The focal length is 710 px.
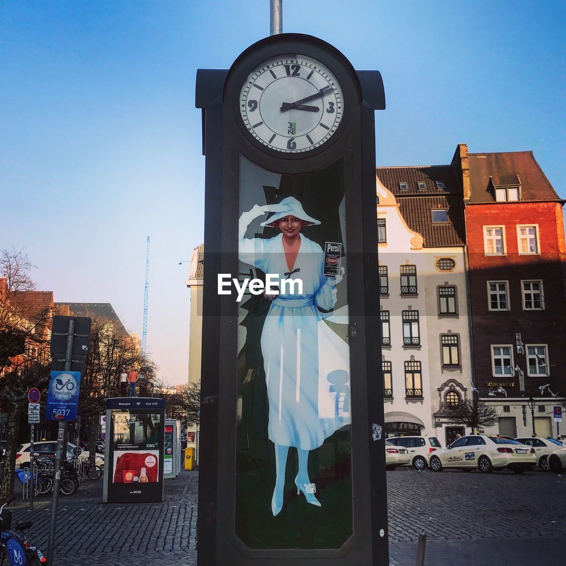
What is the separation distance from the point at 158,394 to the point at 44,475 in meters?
49.1

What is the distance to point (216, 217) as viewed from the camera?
7.84 meters

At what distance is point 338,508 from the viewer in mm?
7375

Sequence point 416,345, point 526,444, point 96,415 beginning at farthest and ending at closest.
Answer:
point 416,345 > point 96,415 > point 526,444

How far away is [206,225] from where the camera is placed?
7.86 metres

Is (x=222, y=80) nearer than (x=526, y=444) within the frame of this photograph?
Yes

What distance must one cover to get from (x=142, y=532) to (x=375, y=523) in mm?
8645

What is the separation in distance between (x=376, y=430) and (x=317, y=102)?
12.2ft

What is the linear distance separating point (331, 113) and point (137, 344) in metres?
71.8

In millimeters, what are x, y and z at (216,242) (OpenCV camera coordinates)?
(-720, -438, 7758)

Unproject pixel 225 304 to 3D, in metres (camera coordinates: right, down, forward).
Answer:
(-0.62, 0.23, 7.63)

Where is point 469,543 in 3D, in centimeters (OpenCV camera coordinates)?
(331, 462, 1265)

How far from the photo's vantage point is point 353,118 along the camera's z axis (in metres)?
8.16

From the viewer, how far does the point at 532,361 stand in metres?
48.7

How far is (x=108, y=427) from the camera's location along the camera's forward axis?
65.9 ft

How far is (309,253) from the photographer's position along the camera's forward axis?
25.7 ft

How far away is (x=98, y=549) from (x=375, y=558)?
274 inches

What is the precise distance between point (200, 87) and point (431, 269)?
44626 millimetres

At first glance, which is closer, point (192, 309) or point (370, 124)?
point (370, 124)

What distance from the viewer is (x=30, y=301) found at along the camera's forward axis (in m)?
37.9

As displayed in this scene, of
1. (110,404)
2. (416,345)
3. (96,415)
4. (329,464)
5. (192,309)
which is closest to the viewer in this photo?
(329,464)

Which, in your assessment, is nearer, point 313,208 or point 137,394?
point 313,208

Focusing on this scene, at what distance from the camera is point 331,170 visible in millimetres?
8057
